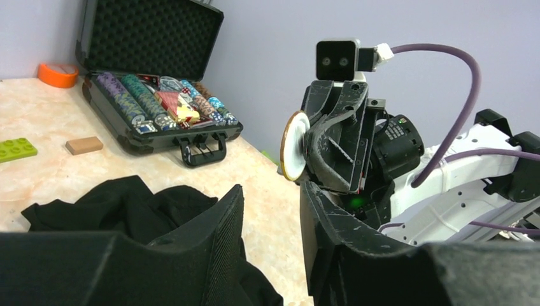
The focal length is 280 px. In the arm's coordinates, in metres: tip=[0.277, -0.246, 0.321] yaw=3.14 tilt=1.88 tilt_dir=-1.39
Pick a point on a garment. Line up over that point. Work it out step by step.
Garment: pixel (120, 207)
Spot straight below the gripper: below the picture
Error right in the picture ≈ -0.105 m
Error up in the picture ≈ 0.177 m
Picture right, in the arm's axes = (cos(yaw), sin(yaw)) = (cos(3.14), sin(3.14)) = (-1.000, 0.002)
Picture up, in the arm's axes = (-sin(yaw), cos(yaw)) = (-0.002, -1.000)
Move = error right · picture right + error up · picture up = -0.105 · (-1.000, 0.002) + 0.177 · (-0.002, -1.000) = (0.105, -0.177) m
Target = tip + move = (0.277, -0.246) + (0.105, -0.177) = (0.382, -0.423) m
Distance to move = √(0.105² + (-0.177)²) = 0.206 m
Lined up before the move (within 0.02 m)? 0.206 ≥ 0.02, so no
